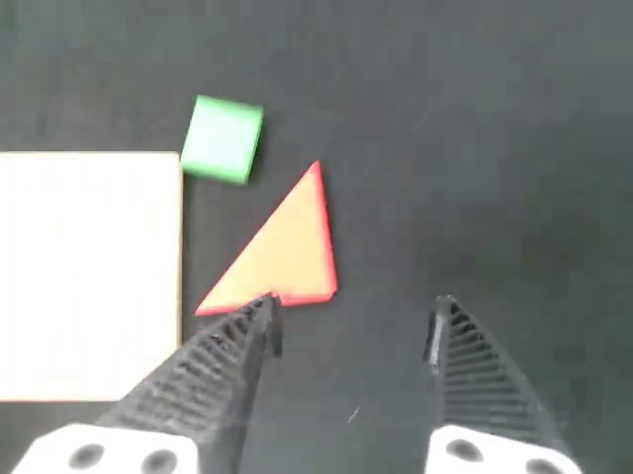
[request] For this image, determine the depth of pixel 447,80.
[reply] Pixel 447,80 is at a depth of 24.3 cm.
[request] Which is the closer of the two, pixel 195,120 or pixel 159,447?
[reply] In this photo, of pixel 195,120 and pixel 159,447, the one closer to the camera is pixel 159,447.
[request] i need the depth for pixel 42,351
[reply] The photo places pixel 42,351 at a depth of 21.9 cm.
[request] What distance separates pixel 172,198 from the camera?
[reply] Pixel 172,198 lies at roughly 23.0 cm from the camera.
[request] Distance of pixel 149,60 from the lens?
[reply] The depth of pixel 149,60 is 24.1 cm.
